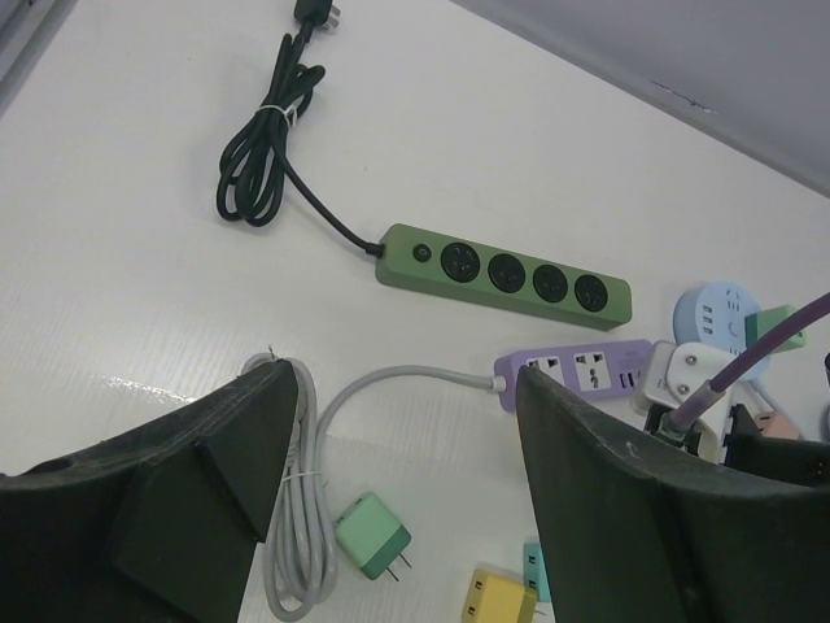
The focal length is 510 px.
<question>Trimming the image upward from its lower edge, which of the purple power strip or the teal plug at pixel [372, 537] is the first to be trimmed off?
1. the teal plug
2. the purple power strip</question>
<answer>1</answer>
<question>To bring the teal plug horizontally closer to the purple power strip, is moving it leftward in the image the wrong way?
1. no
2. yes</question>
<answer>2</answer>
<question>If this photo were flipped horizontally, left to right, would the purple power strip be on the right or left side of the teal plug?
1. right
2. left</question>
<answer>2</answer>
